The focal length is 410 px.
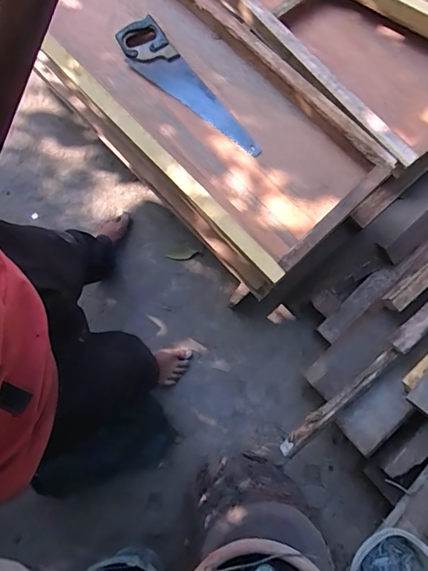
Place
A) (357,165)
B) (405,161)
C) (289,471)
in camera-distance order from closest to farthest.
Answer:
(357,165) → (405,161) → (289,471)

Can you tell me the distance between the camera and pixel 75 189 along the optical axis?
1.39 meters

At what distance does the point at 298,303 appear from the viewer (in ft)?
4.01

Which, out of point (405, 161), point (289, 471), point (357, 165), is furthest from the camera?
point (289, 471)

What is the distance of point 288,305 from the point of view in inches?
48.54

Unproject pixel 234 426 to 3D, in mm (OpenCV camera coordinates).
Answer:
(63, 404, 1219)

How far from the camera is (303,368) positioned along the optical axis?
116.5 cm

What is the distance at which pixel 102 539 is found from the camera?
124.1cm

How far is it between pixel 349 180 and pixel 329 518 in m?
0.90

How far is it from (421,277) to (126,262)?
0.87 metres

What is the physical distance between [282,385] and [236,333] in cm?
20.3

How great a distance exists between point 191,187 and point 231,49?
1.334 ft

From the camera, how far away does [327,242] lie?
120.7cm

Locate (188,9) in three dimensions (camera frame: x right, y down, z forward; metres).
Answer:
(-0.067, -0.751, 1.074)

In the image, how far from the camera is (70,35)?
1087mm

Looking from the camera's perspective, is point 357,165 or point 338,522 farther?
point 338,522

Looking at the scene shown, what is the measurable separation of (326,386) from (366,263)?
366mm

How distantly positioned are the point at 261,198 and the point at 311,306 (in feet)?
1.26

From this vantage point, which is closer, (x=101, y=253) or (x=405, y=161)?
(x=405, y=161)

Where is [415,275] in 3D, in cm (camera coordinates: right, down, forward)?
(51.5, -2.7, 102.4)

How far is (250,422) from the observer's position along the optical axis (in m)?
1.21

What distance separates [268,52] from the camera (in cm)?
97.6
